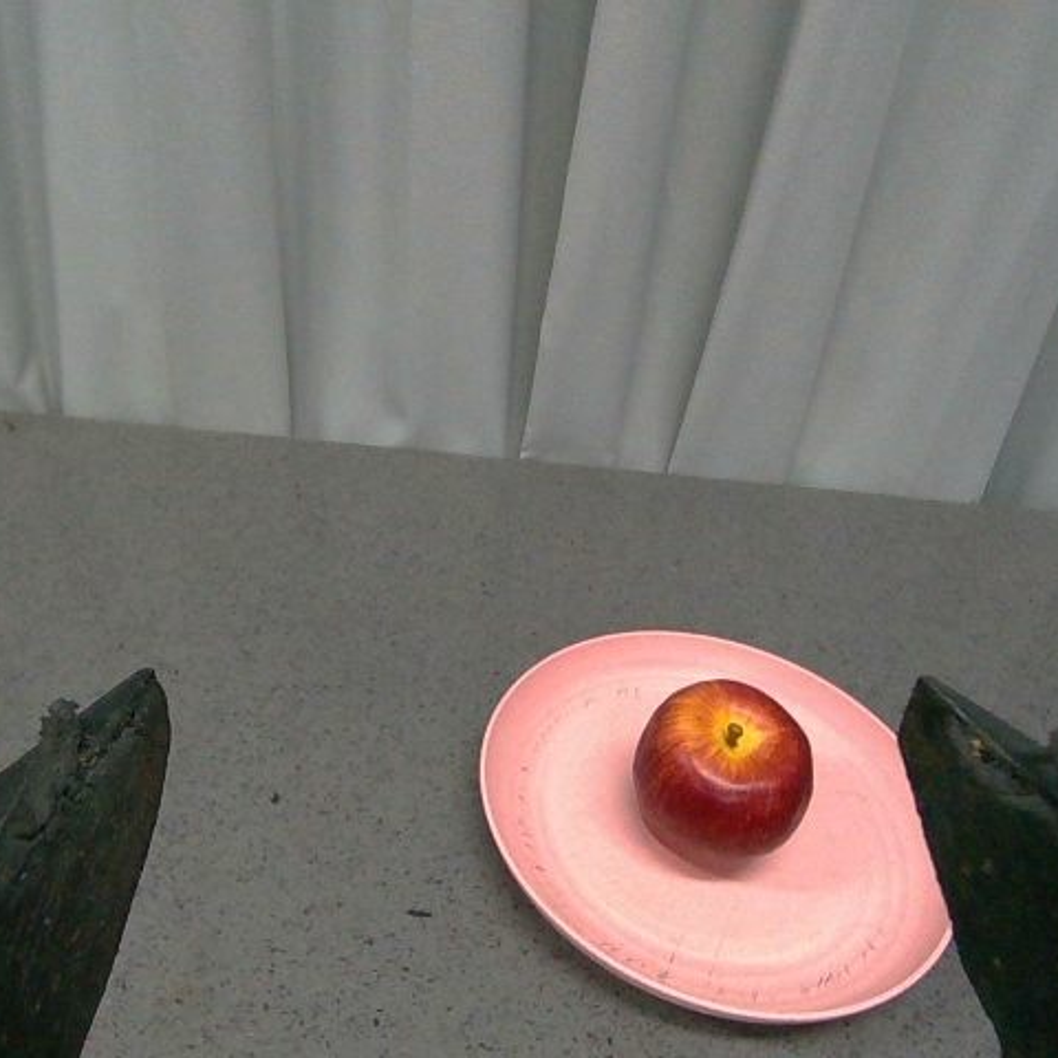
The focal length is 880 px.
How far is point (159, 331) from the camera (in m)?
0.729
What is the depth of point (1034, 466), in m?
0.735
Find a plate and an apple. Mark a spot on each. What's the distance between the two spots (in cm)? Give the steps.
Plate: pixel (832, 924), depth ≈ 39.2 cm
Apple: pixel (724, 765), depth ≈ 38.1 cm
Offset in the image plane ≈ 9.2 cm
Depth offset = 39.2 - 38.1 = 1.1 cm
Straight-line distance = sqrt(offset in the image plane^2 + depth offset^2) = sqrt(9.2^2 + 1.1^2) = 9.3 cm
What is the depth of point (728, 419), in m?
0.709
